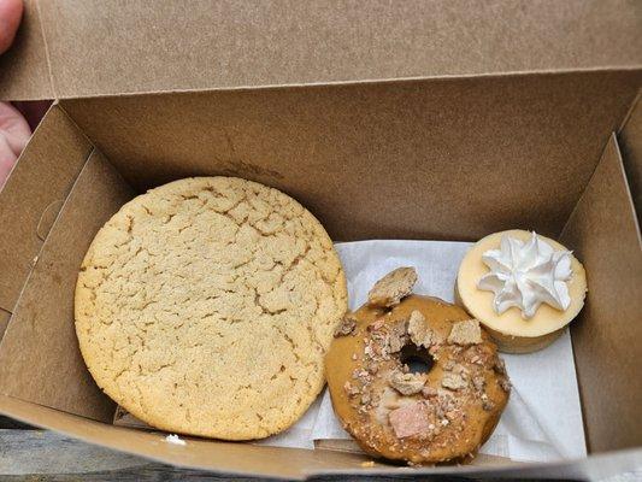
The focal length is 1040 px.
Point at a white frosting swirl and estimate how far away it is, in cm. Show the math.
Position in the image: (526, 275)
Endpoints: (482, 276), (569, 278)
Size in pixels = √((569 - 482)² + (278 - 276)²) = 87 px
Real size ≈ 3.9 cm
Distance from the camera = focal length · real size / size in pixels = 1040 · 3.9 / 87 = 46.6 cm
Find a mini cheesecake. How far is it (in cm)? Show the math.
Position in the image: (520, 288)
Endpoints: (461, 264), (578, 312)
Size in pixels = √((578 - 461)² + (312 - 264)²) = 126 px
Real size ≈ 5.8 cm
Distance from the camera = focal length · real size / size in pixels = 1040 · 5.8 / 126 = 47.9 cm
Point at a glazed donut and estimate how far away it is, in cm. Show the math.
Position in the image: (405, 393)
Endpoints: (359, 309), (475, 453)
Size in pixels = √((475 - 359)² + (453 - 309)²) = 185 px
Real size ≈ 8.2 cm
Distance from the camera = focal length · real size / size in pixels = 1040 · 8.2 / 185 = 46.1 cm
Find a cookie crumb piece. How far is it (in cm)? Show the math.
Position in the image: (393, 287)
Endpoints: (369, 304), (416, 271)
Size in pixels = √((416 - 369)² + (304 - 271)²) = 57 px
Real size ≈ 2.7 cm
Distance from the camera = focal length · real size / size in pixels = 1040 · 2.7 / 57 = 49.3 cm
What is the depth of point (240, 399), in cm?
47.3
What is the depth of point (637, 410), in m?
0.41
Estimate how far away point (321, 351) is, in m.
0.49
